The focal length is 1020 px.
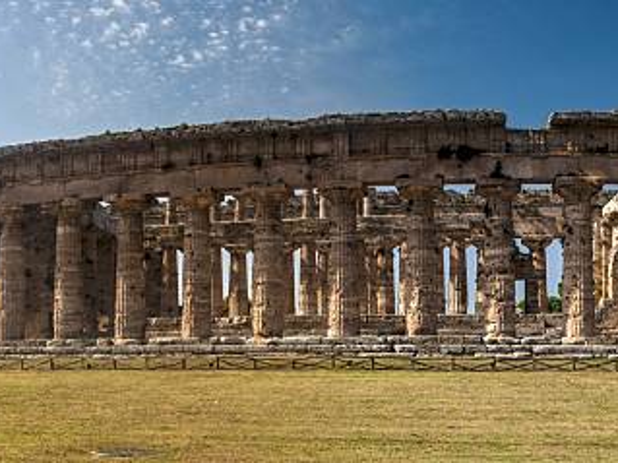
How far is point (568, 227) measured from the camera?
151 ft

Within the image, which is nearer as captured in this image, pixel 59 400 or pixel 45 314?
pixel 59 400

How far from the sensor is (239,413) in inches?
982

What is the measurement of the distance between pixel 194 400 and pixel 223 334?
32.7 meters

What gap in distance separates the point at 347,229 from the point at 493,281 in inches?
285

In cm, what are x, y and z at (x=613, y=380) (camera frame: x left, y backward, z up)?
(-961, -3201, -472)

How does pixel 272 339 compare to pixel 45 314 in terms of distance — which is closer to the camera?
pixel 272 339

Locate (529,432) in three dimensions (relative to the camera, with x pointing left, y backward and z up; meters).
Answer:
(-4.62, -21.27, -4.22)

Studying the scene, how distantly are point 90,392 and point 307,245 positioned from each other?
37.8 m

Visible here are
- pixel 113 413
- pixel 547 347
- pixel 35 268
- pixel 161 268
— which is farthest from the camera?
pixel 161 268

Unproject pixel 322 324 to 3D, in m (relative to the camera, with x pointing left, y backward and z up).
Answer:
(-0.82, -61.33, -5.57)

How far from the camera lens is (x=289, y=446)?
19.7 metres

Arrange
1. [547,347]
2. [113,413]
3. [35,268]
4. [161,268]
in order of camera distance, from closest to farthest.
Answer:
[113,413], [547,347], [35,268], [161,268]

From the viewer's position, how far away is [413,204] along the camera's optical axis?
4806 centimetres

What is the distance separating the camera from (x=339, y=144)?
159 feet

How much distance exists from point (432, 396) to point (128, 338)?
27.1 m

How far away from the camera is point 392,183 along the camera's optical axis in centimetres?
4794

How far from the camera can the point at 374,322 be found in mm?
58707

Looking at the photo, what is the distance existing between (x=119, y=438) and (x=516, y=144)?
3065 centimetres

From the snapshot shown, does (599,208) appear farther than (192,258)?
Yes

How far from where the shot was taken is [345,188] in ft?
159

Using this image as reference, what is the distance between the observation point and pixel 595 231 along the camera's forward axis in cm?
6524

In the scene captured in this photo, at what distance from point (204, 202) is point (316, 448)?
3242cm
